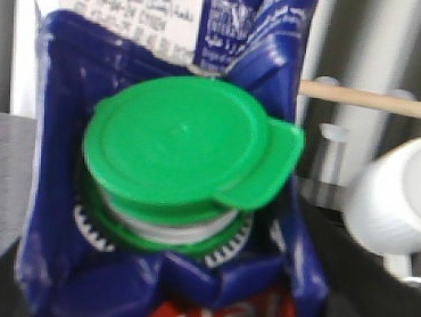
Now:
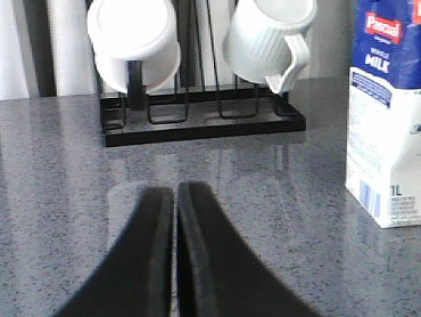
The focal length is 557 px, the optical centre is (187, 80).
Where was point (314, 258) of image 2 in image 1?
out of view
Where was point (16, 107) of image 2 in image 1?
hidden
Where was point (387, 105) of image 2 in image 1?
out of view
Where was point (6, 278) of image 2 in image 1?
out of view
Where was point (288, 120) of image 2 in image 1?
hidden
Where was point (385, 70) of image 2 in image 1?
out of view
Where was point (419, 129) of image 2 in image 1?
out of view
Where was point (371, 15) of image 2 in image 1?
out of view
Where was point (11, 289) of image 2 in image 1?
out of view
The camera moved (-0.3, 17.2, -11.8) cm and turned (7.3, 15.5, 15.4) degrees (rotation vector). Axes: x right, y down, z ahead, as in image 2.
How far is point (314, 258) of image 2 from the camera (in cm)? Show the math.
Match in image 1: out of view, so can't triangulate
Depth by eye ≈ 37.8 cm
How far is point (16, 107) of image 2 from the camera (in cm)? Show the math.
Match in image 1: hidden, so can't triangulate
Depth by eye ≈ 70.5 cm
